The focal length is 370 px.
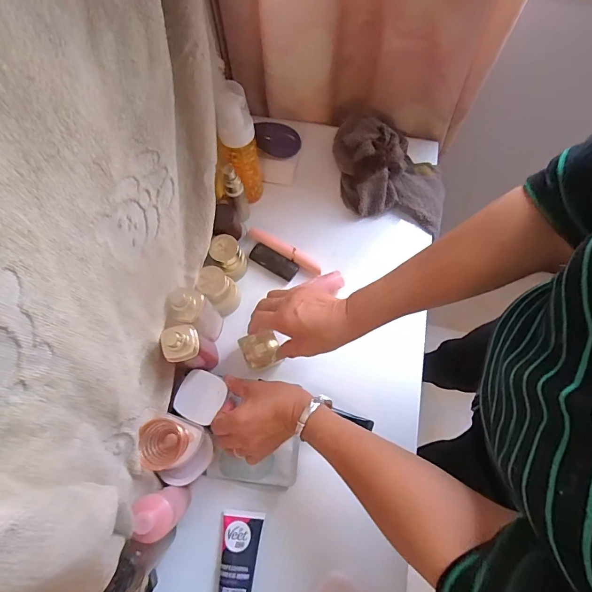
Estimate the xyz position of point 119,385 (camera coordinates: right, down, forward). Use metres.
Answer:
(-0.153, 0.078, 0.320)

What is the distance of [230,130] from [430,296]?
305 millimetres

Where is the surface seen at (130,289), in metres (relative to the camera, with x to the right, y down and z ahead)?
(-0.146, -0.006, 0.328)

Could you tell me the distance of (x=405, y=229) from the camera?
575 millimetres

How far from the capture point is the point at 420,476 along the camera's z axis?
1.023ft

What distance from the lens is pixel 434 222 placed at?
0.568 meters

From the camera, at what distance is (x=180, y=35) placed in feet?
1.031

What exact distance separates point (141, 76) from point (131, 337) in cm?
21.5

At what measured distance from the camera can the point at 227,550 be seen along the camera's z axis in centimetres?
42.8

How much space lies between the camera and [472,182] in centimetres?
72.8

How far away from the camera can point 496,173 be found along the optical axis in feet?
2.324

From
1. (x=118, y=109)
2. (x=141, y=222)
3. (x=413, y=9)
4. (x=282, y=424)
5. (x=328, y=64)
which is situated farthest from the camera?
(x=328, y=64)

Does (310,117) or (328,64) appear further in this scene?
(310,117)

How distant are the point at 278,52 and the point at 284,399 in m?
0.466

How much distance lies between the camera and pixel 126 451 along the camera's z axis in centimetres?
36.0

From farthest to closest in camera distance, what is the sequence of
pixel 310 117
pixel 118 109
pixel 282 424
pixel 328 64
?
pixel 310 117, pixel 328 64, pixel 282 424, pixel 118 109

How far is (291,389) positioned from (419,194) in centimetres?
36.0

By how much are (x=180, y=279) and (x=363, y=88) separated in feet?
1.503

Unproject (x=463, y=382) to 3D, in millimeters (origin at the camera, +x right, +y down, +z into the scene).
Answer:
(340, 176, 753)

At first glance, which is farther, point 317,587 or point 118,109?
point 317,587

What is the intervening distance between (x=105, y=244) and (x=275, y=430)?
0.252m

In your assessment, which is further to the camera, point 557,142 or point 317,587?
point 557,142

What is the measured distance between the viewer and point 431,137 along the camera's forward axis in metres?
0.617
